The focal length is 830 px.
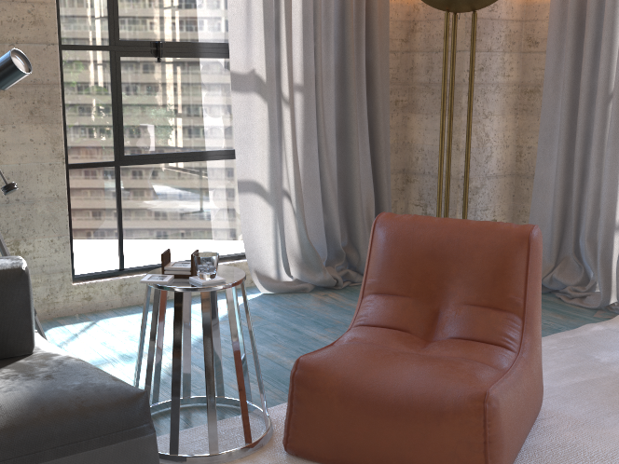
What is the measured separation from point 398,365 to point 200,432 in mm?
810

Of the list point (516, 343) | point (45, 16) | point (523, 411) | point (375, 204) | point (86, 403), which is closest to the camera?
point (86, 403)

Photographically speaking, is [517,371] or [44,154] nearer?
[517,371]

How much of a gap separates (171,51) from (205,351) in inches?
94.9

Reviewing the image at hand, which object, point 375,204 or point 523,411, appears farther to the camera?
point 375,204

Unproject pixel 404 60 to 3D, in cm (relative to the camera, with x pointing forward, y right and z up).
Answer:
(558, 63, 115)

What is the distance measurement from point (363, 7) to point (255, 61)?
2.65ft

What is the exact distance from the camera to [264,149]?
192 inches

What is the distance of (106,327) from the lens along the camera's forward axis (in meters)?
4.33

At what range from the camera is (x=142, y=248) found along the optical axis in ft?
15.7

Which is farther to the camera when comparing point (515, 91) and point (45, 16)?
point (515, 91)

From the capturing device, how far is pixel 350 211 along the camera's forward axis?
5.16m

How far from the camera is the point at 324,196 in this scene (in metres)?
5.07

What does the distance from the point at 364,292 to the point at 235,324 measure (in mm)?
666

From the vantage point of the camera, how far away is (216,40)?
4852mm

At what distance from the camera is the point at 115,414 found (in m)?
2.47

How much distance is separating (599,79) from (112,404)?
3425mm

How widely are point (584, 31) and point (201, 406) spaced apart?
10.5 feet

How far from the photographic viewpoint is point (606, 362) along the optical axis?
382 cm

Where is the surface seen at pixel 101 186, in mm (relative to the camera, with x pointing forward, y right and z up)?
(4596, -1156, 250)

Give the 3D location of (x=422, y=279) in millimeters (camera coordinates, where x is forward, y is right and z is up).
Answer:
(3190, 437, -186)

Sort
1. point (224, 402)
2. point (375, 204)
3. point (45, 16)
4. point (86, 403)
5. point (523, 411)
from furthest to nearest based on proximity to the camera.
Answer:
point (375, 204), point (45, 16), point (224, 402), point (523, 411), point (86, 403)

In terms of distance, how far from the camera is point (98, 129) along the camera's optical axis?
454 centimetres
